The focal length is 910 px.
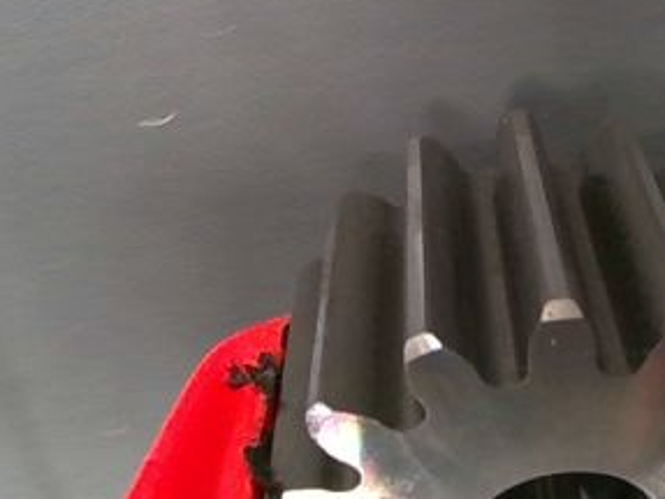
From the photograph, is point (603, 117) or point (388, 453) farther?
point (603, 117)

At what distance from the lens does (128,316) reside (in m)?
0.13

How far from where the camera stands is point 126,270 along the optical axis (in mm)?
122

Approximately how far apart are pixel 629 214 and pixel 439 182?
19mm

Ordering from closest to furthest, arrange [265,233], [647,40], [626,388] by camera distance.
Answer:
[626,388], [647,40], [265,233]

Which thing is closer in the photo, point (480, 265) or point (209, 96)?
point (480, 265)

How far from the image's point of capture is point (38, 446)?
14.7cm

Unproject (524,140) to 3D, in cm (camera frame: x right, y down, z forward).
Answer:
(1.9, -1.1, 8.7)

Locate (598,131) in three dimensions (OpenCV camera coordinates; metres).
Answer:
(0.031, -0.013, 0.100)

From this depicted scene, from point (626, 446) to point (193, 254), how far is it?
0.06m

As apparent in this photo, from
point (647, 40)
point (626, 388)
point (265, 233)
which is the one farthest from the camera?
point (265, 233)

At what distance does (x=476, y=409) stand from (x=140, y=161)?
57mm

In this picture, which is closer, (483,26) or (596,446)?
(596,446)

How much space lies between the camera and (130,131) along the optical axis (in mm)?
108

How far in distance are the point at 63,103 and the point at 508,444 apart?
64mm

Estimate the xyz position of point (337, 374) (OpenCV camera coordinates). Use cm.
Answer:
(0.1, 1.0, 7.3)

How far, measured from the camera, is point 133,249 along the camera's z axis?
0.12m

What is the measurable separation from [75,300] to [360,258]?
53 mm

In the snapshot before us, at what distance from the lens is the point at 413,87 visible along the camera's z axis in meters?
0.10

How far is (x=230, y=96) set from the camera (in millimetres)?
103

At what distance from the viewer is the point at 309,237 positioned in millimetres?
115

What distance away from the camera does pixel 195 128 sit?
106 mm
